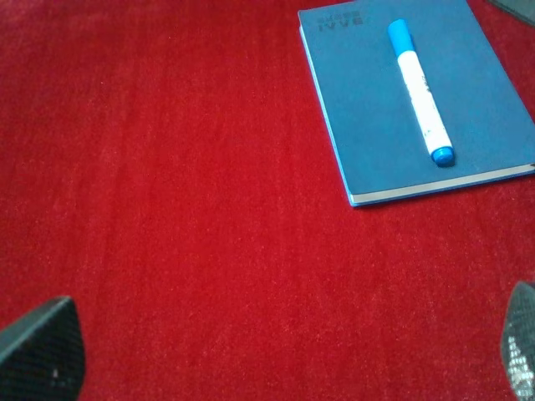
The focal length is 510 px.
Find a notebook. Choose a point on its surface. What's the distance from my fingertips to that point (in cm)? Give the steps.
Where the fingertips would meet: pixel (286, 327), depth ≈ 12.4 cm
Notebook: pixel (368, 109), depth ≈ 41.3 cm
Forward = object depth − fingertip depth = 41.3 − 12.4 = 28.9 cm
Right of the fingertips ≈ 7.4 cm
Down from the fingertips ≈ -10.7 cm
Distance = √(forward² + right² + down²) = √(28.9² + 7.4² + (-10.7)²) = 31.7 cm
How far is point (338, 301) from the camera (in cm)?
35.2
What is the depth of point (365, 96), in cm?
41.9
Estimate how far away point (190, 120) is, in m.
0.438
